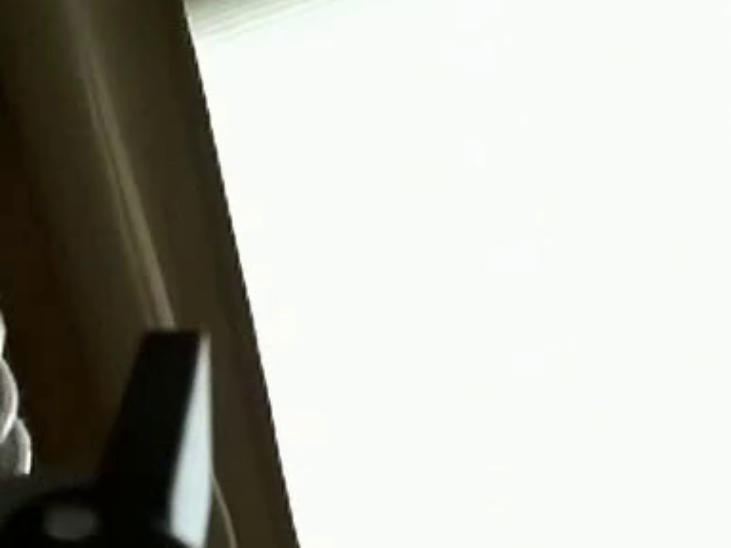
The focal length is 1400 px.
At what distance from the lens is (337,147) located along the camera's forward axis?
1.34 metres

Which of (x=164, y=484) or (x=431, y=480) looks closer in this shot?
(x=164, y=484)

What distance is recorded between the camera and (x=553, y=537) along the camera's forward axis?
4.176 ft

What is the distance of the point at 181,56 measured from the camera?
129.7 centimetres

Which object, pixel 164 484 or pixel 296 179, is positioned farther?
pixel 296 179

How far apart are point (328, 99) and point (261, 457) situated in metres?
0.36

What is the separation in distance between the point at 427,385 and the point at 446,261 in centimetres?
11.7

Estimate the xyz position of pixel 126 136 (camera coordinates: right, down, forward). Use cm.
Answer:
(-20.9, -12.1, 121.0)

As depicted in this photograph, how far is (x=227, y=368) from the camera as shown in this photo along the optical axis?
4.003ft

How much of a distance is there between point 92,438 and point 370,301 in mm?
304

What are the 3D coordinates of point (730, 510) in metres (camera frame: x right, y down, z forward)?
(0.322, 0.209, 1.261)

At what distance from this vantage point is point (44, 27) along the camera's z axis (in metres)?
1.18

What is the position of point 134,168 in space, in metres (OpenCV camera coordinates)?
(-0.202, -0.092, 1.205)

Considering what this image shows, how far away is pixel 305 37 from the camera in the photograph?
1359 millimetres

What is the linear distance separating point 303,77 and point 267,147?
7.8cm

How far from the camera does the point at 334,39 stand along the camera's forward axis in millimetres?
1356

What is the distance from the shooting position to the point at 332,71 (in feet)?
4.43

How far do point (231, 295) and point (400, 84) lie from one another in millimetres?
272

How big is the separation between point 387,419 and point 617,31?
16.81 inches

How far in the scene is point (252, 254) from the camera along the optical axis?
1335mm
